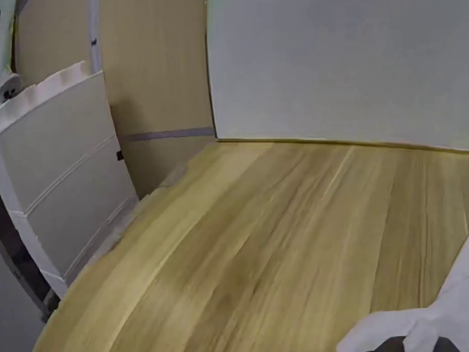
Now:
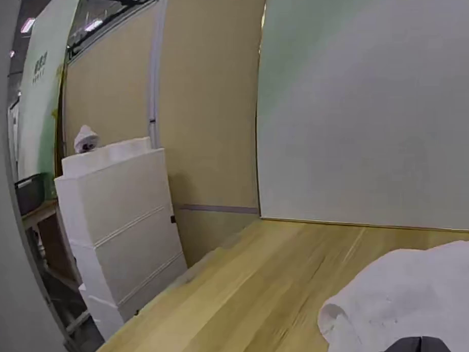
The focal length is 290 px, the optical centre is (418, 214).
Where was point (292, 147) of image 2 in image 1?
[254, 42]
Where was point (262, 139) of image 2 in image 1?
[215, 36]
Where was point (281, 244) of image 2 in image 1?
[238, 175]
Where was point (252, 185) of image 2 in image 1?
[205, 99]
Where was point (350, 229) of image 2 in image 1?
[334, 148]
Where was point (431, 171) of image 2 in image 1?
[448, 70]
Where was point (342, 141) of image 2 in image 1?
[322, 28]
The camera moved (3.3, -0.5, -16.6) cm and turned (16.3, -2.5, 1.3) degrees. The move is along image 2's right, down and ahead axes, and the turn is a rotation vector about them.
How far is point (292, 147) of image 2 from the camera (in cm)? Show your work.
Match in image 1: (254, 42)
Lens distortion: too large to triangulate
Depth by eye ≈ 59.3 cm
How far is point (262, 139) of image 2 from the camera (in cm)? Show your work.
Match in image 1: (215, 36)
Lens distortion: too large to triangulate
Depth by eye ≈ 58.6 cm
